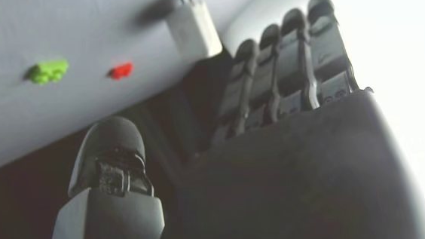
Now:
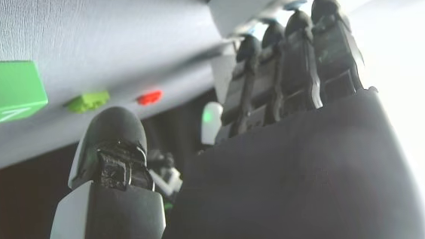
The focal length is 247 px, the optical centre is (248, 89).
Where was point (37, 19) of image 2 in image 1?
out of view
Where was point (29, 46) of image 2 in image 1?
out of view
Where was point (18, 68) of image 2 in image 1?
out of view
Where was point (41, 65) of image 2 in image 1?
out of view
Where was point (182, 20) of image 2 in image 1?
out of view
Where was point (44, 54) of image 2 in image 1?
out of view
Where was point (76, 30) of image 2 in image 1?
out of view
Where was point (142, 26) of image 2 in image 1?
out of view
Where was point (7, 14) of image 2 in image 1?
out of view
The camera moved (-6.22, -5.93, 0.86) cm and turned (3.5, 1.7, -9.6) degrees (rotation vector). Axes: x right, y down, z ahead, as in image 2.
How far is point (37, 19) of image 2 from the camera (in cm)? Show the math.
Match in image 1: out of view, so can't triangulate
Depth ~ 12.1 cm
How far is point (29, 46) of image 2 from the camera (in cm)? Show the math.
Match in image 1: out of view, so can't triangulate
Depth ~ 14.0 cm
